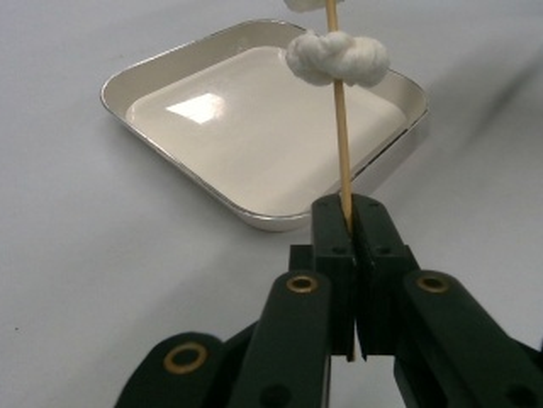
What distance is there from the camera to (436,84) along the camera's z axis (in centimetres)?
26.5

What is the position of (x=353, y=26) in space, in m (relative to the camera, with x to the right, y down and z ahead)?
(0.074, -0.158, 0.322)

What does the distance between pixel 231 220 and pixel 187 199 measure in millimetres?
26

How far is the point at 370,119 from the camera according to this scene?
229 millimetres

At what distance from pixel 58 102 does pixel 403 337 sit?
24.2cm

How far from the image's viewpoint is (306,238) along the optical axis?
17.1cm

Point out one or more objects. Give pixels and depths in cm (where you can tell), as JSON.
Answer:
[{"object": "white square tray", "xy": [106, 90], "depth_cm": 21.2}, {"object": "thin wooden skewer", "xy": [340, 128]}]

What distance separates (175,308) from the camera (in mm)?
150

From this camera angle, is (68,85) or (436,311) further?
(68,85)

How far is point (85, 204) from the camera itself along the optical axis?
0.183 m

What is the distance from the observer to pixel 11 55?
26.6 cm

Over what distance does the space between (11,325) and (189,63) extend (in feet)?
0.585

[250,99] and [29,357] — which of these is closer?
[29,357]

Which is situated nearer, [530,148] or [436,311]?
[436,311]

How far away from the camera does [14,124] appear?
21.9 centimetres

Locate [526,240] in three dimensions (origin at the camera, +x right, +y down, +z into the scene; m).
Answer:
(0.128, 0.018, 0.173)

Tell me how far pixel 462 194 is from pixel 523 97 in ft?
0.418

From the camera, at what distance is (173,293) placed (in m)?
0.154
